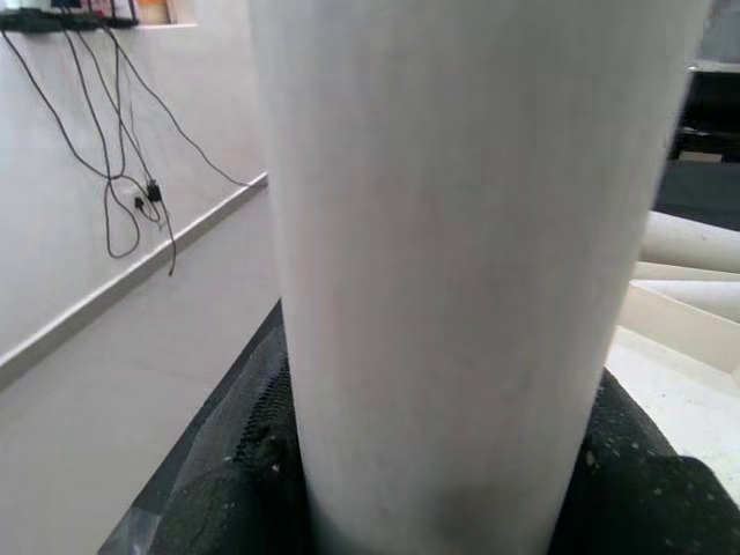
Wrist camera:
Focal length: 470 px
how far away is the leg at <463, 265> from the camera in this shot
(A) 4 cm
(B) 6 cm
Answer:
(B) 6 cm
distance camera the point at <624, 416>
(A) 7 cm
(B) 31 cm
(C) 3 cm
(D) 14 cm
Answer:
(A) 7 cm
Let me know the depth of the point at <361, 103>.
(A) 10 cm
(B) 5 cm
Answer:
(B) 5 cm
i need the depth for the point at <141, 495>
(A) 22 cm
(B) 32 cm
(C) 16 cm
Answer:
(A) 22 cm
